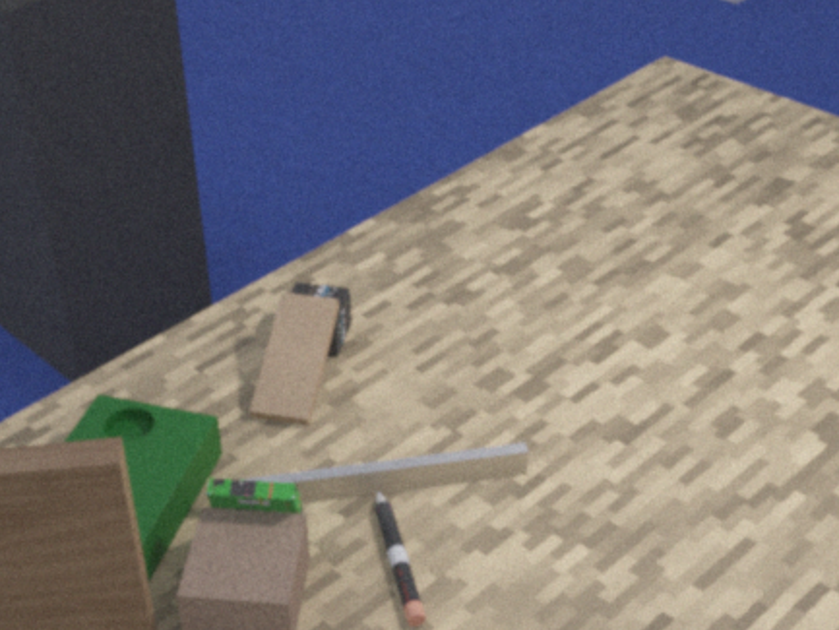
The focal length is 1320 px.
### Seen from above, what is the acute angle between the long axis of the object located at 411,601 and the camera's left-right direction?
77°

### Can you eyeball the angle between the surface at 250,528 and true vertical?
90°

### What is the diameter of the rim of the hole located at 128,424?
4 centimeters

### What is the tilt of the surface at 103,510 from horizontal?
90°

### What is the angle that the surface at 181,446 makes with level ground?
0°

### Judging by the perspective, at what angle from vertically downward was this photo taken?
53°

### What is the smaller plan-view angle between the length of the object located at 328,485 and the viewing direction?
79°

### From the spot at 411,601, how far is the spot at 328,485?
13 centimeters

